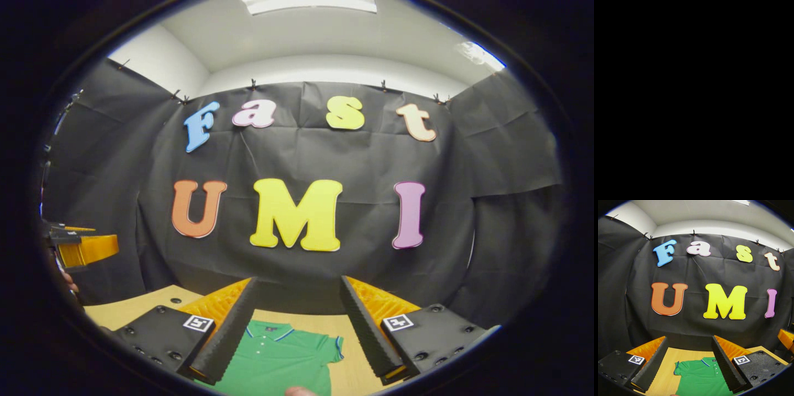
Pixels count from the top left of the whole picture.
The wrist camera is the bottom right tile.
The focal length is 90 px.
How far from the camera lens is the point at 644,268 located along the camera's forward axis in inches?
27.98

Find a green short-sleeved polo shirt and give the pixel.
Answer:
[702, 378]

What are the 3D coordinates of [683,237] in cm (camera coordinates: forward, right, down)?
(79.6, -12.5, -77.4)

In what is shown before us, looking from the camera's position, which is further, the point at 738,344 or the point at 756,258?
the point at 756,258

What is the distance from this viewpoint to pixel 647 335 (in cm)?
63.8

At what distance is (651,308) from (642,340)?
1.206 feet

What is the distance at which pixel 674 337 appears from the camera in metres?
0.635

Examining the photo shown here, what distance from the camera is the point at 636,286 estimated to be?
0.644 metres

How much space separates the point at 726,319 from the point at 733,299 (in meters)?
0.180

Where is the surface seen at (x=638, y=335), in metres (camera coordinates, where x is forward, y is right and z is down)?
(0.627, -0.515, 0.374)

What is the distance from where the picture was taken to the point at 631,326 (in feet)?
1.994

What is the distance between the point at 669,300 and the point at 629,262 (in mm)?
586

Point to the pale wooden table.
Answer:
[663,373]

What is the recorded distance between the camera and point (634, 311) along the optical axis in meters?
0.620

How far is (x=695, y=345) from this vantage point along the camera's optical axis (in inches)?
24.70

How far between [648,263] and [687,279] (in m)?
0.453

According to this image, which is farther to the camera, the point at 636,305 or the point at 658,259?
the point at 658,259

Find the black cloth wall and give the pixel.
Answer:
(693, 322)

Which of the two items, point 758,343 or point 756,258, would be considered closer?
point 758,343

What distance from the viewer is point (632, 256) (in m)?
0.645
